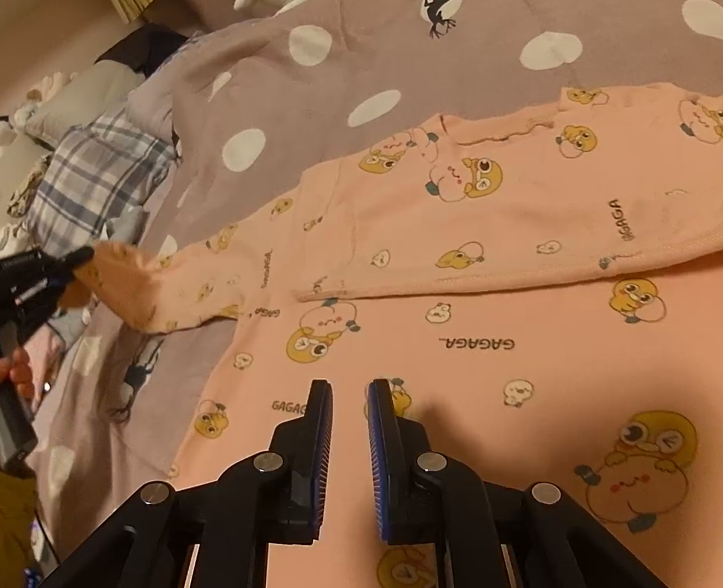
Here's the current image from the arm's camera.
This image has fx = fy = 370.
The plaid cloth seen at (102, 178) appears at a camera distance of 65.5 cm.
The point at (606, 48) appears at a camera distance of 22.2 cm.
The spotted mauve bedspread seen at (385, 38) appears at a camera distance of 39.5 cm.
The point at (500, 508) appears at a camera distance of 6.7 cm.
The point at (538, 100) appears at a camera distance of 24.2 cm.
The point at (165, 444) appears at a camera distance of 23.3 cm.
